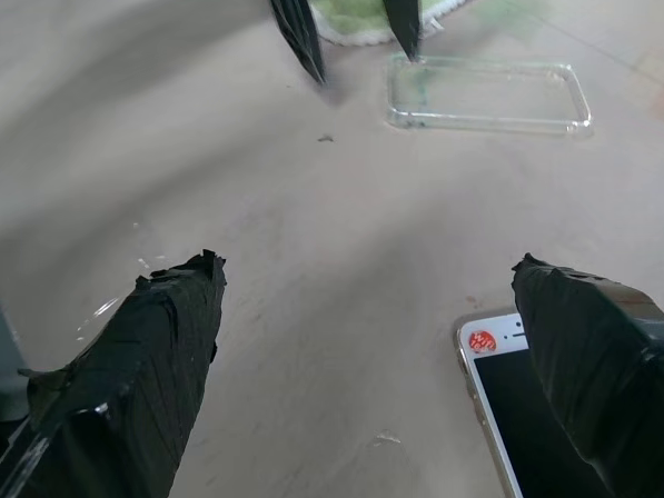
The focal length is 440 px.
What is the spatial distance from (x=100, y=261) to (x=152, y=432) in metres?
0.16

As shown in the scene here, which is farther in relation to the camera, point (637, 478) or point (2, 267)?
point (2, 267)

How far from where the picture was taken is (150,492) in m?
0.07

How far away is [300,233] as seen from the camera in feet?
0.70

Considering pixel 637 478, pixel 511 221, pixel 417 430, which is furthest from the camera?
pixel 511 221

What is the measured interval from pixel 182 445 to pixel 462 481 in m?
0.12

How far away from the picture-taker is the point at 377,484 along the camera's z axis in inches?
6.18

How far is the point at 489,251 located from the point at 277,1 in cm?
17.5

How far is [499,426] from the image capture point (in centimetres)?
16.5

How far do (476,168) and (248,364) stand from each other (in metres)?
0.16

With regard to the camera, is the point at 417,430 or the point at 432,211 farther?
the point at 432,211

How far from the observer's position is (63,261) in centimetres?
20.2

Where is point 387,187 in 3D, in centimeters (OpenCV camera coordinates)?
(2.9, -3.2, 23.0)

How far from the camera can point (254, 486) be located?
0.15m

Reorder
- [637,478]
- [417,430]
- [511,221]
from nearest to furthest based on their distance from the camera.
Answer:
1. [637,478]
2. [417,430]
3. [511,221]

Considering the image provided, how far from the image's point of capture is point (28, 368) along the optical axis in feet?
0.58

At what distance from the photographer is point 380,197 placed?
22.7cm

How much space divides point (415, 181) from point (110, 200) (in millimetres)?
158

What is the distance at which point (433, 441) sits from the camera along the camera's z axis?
16.5cm

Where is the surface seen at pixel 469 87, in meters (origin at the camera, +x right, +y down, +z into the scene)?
(0.086, -0.101, 0.274)

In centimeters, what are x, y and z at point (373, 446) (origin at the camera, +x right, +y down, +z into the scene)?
(1.5, 7.3, 16.3)

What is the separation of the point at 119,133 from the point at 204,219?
0.271ft
